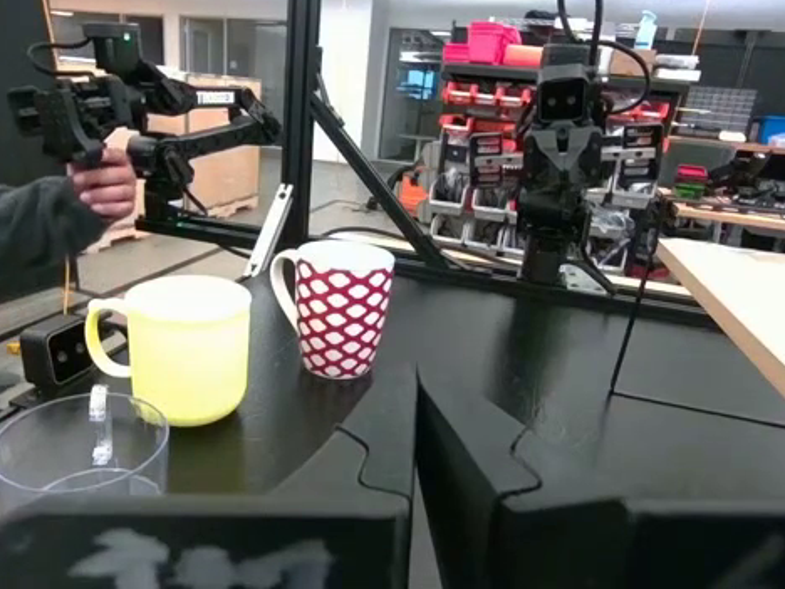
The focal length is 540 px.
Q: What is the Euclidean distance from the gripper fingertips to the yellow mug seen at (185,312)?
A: 29.1 centimeters
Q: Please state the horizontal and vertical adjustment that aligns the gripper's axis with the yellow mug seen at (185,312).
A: left: 12.9 centimeters / down: 9.0 centimeters
